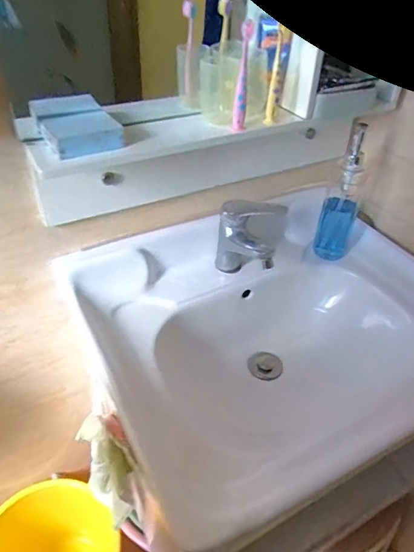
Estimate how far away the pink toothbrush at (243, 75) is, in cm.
59.1
